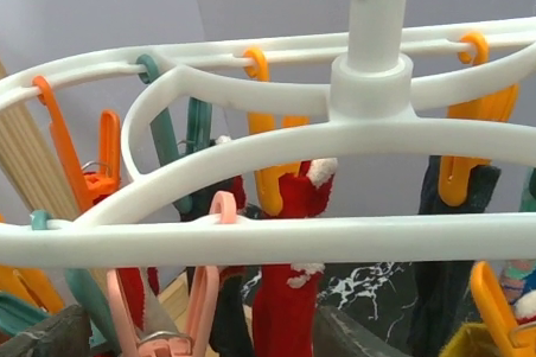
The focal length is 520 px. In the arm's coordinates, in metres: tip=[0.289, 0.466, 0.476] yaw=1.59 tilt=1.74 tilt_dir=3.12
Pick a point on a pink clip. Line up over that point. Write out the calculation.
Pink clip: pixel (166, 355)
Going straight down, the gripper lands at: (198, 317)
Offset right in the image ≈ -0.017 m
Offset up in the image ≈ 0.006 m (as if seen from straight overhead; perspective puts the point's pixel below the landing spot)
Image right, in the arm's axes = (cos(yaw), sin(yaw)) = (cos(1.59), sin(1.59)) = (-0.019, 1.000)
Image up, in the arm's axes = (-sin(yaw), cos(yaw)) = (-1.000, -0.019)
Move = offset right × image right + offset up × image up = -0.017 × (-0.019, 1.000) + 0.006 × (-1.000, -0.019) = (-0.006, -0.017) m
Target = tip + move = (0.289, 0.466) + (-0.006, -0.017) = (0.283, 0.449) m
Distance to move = √((-0.006)² + (-0.017)²) = 0.018 m
Lined up to begin with (within 0.02 m)? 0.018 < 0.02, so yes
